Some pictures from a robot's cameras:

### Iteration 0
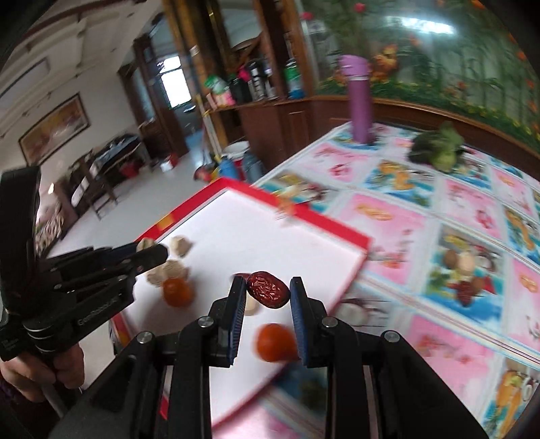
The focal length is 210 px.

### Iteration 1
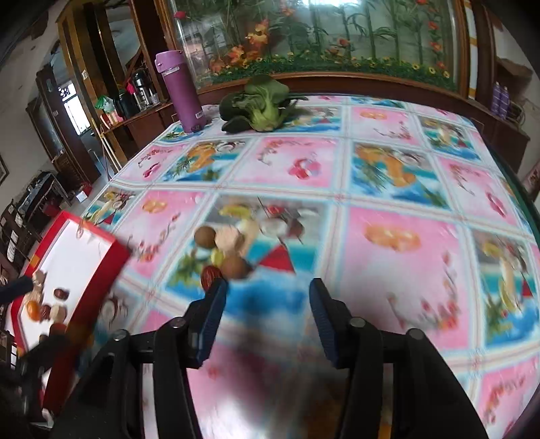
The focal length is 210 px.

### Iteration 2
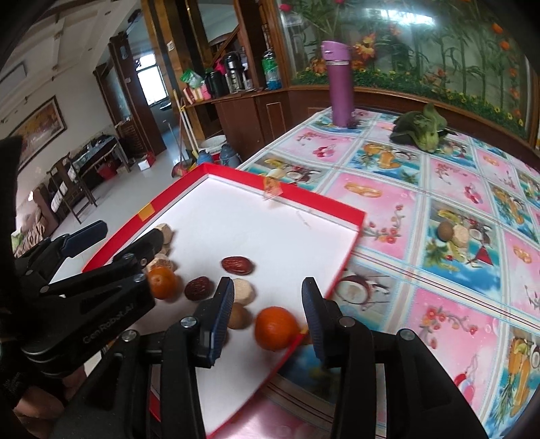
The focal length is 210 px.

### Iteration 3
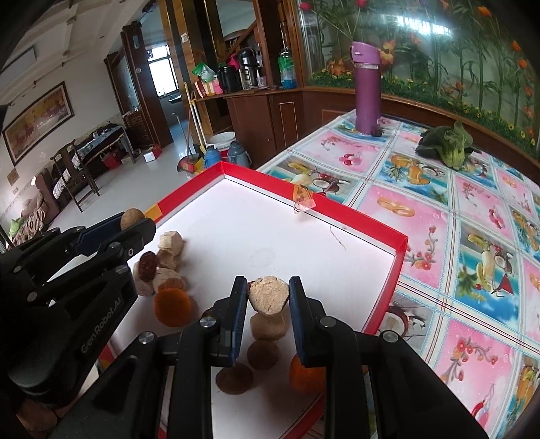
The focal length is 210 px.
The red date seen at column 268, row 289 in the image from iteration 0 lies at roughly 11.6 centimetres from the camera.
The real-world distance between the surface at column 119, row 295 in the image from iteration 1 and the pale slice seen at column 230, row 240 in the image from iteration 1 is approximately 13.7 centimetres.
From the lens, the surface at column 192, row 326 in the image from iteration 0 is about 7.4 centimetres away.
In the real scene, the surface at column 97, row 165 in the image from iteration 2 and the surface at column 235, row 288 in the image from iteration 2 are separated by 421.1 centimetres, point to point.
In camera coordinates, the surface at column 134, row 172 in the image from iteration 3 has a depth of 249.7 centimetres.
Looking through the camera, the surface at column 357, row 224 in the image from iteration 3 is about 19.6 centimetres away.
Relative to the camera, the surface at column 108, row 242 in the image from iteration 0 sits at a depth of 179.3 centimetres.
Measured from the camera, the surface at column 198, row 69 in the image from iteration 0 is 148.9 centimetres away.
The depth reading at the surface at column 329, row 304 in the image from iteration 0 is 18.4 centimetres.
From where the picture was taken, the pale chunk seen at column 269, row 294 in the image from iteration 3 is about 11.1 centimetres away.
